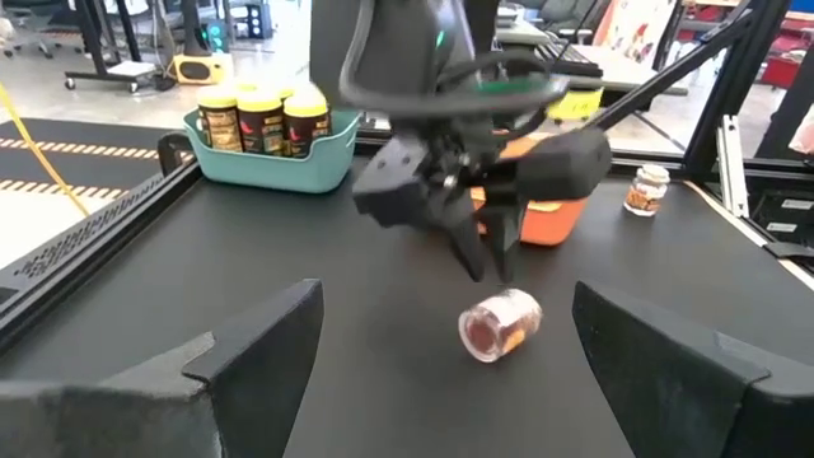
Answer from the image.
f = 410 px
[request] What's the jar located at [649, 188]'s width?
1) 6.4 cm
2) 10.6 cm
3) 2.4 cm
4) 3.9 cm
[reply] 4) 3.9 cm
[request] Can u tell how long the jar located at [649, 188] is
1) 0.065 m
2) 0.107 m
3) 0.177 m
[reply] 1) 0.065 m
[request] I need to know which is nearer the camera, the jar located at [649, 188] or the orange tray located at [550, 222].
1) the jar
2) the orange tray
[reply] 2) the orange tray
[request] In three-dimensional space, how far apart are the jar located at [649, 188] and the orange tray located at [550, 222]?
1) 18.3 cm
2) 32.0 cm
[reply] 1) 18.3 cm
